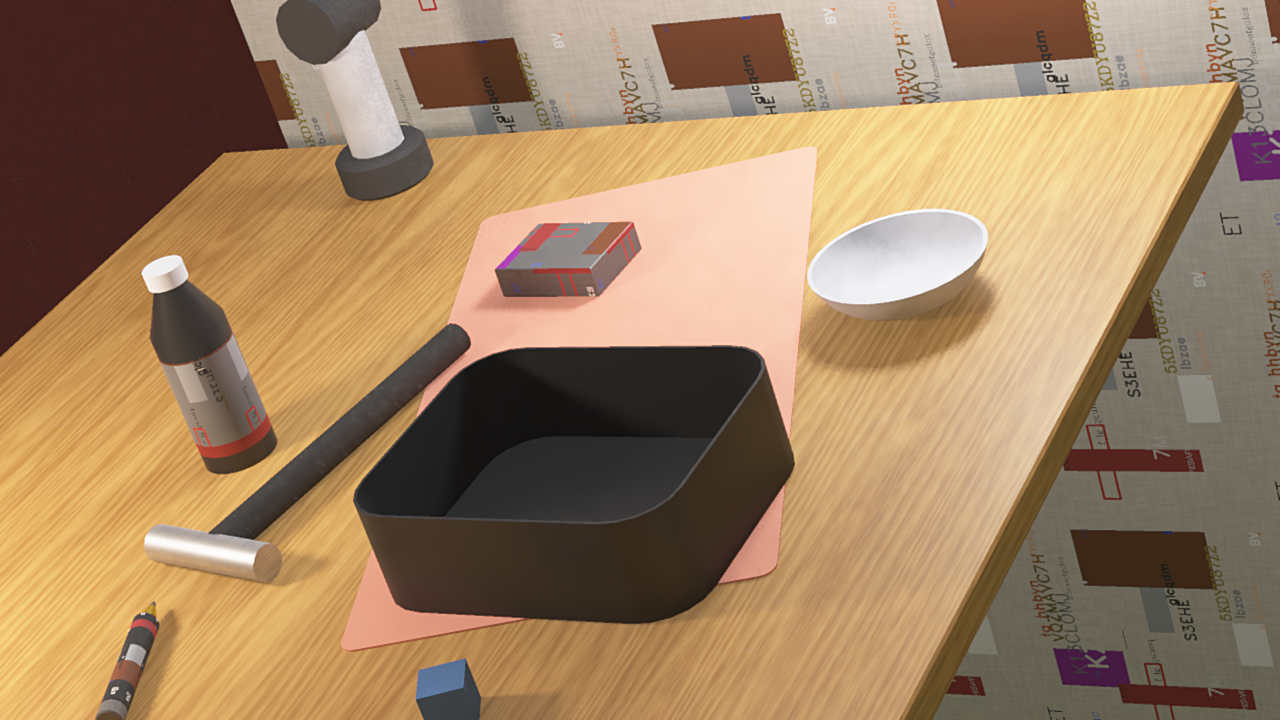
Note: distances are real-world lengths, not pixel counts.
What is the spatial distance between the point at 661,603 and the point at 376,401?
393 mm

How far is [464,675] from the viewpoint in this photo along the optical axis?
153.6 centimetres

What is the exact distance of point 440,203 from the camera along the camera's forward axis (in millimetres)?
2224

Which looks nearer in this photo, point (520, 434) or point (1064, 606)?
point (520, 434)

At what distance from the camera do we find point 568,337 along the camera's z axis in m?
1.936

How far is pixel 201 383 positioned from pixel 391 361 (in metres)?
0.174

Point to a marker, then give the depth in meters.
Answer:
(129, 666), 1.681 meters

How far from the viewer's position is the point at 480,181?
88.20 inches

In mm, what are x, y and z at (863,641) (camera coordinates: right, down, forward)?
(129, 163, 1501)

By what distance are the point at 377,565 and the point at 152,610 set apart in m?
0.156

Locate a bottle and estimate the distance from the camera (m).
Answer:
[206,371], 1.867 m

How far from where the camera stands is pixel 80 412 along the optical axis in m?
2.072

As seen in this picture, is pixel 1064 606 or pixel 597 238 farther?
pixel 1064 606

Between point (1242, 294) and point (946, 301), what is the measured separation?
1.685 ft

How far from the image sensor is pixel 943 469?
163.4 cm

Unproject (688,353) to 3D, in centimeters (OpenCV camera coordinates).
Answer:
(3.2, -0.4, 170.9)

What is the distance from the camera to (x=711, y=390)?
1718 mm

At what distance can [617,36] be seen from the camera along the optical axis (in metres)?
2.338

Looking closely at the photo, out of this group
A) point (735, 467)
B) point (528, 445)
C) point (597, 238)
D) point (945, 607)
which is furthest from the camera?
point (597, 238)
